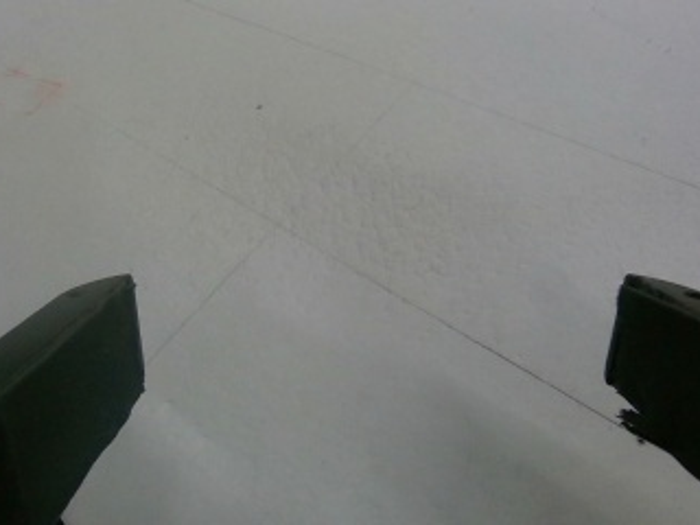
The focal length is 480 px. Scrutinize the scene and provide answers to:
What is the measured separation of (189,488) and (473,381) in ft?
0.286

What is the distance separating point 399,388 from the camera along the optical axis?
14.3cm

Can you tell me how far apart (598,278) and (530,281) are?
2.1cm

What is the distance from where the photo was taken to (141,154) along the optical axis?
20.3 centimetres

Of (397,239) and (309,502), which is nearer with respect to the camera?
(309,502)

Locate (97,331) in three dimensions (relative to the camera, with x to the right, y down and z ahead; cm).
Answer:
(-4.0, 1.1, 7.4)

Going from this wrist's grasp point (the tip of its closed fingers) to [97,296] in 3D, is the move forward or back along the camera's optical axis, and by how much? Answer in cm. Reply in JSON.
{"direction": "back", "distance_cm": 3.5}

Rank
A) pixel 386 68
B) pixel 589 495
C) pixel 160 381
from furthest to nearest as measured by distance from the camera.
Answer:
1. pixel 386 68
2. pixel 160 381
3. pixel 589 495

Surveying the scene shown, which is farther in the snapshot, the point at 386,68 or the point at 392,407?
the point at 386,68

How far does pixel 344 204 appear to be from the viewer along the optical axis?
18.0 centimetres

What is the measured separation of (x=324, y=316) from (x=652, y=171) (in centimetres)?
13.2

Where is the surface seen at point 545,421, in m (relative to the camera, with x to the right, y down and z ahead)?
(0.055, 0.044, 0.135)

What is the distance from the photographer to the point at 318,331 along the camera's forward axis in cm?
15.4

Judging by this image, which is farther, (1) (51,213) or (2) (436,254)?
(1) (51,213)

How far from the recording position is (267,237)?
0.573ft

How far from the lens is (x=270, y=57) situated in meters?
0.232

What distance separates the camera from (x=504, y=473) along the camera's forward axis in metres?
0.129

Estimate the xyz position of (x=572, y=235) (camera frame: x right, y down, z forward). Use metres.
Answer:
(0.076, -0.009, 0.166)

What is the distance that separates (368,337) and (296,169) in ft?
0.257

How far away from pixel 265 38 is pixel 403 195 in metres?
0.125

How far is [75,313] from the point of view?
7.1cm

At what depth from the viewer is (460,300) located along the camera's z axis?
0.156 metres

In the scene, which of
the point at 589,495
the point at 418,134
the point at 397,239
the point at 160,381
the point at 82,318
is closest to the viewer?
the point at 82,318

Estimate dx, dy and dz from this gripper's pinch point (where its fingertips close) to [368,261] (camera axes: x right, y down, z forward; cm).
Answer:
(0.2, -0.7, 5.4)

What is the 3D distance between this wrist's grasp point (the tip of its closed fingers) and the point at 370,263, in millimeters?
54

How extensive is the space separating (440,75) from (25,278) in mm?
191

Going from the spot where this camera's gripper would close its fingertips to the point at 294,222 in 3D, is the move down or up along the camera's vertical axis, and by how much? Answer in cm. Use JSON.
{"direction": "up", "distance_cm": 2.2}
